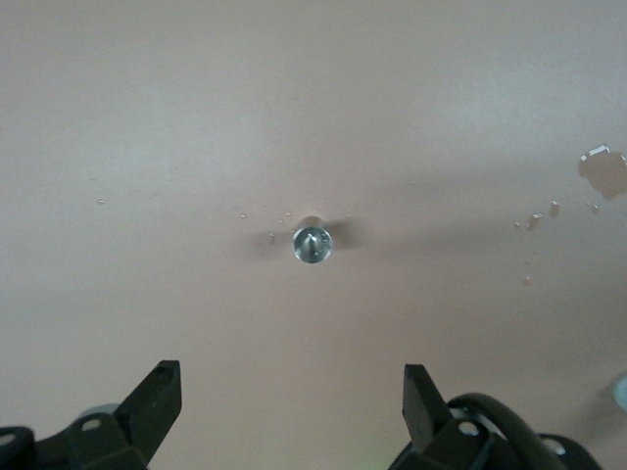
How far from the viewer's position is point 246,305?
0.603 m

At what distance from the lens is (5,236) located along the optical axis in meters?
0.577

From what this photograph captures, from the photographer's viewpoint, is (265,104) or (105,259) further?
(105,259)

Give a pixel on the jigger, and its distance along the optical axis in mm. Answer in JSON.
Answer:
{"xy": [313, 244], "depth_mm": 472}

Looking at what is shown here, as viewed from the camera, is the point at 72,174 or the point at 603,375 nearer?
the point at 72,174

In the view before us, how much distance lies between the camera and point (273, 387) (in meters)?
0.631

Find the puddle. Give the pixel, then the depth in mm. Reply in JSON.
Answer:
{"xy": [603, 168], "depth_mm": 567}

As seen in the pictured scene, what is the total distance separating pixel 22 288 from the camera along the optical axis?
1.947ft

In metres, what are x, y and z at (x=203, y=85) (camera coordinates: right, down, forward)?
(-0.161, -0.219, 0.538)

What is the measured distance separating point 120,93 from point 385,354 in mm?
567

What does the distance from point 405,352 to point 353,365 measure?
0.088 metres

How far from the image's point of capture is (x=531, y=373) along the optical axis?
2.072 feet

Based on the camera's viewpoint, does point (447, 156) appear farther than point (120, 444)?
Yes

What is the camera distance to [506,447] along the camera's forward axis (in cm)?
10.4

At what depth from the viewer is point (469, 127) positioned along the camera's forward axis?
1.815 ft

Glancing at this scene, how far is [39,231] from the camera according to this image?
57.6 centimetres

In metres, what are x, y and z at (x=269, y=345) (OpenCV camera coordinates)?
(-0.076, 0.172, 0.616)

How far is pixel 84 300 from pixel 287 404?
37.0cm

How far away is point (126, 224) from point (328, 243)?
1.056ft
